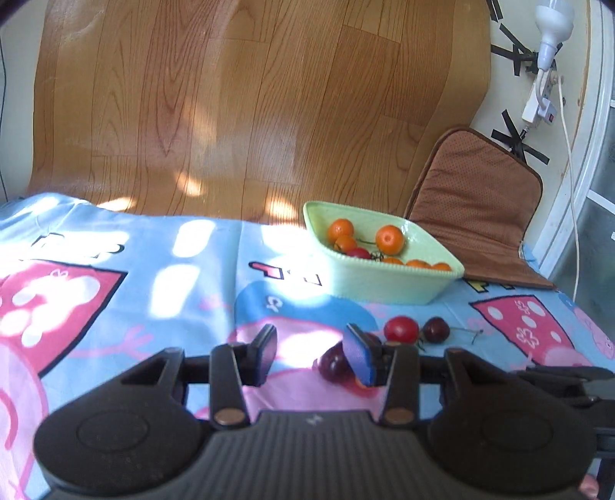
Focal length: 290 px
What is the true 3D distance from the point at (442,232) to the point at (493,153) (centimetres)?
Roughly 19.2 cm.
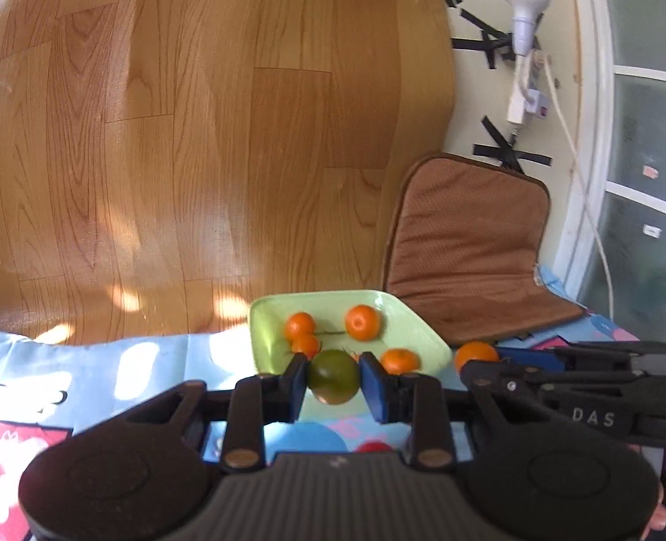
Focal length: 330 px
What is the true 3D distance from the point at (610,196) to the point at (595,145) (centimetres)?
Roughly 11.7 cm.
